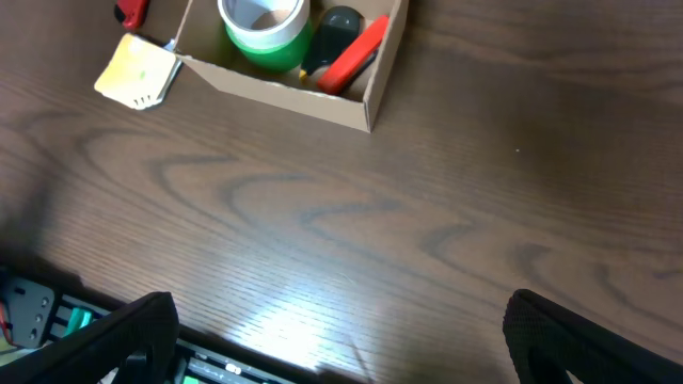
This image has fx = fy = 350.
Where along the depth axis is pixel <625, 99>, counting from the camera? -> 357 mm.
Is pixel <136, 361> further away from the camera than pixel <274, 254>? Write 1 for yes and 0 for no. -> 0
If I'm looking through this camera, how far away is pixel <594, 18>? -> 369 mm.
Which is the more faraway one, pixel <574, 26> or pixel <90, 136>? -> Pixel <90, 136>.
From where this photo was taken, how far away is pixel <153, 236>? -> 407 mm.
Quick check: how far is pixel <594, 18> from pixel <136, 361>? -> 489 mm.
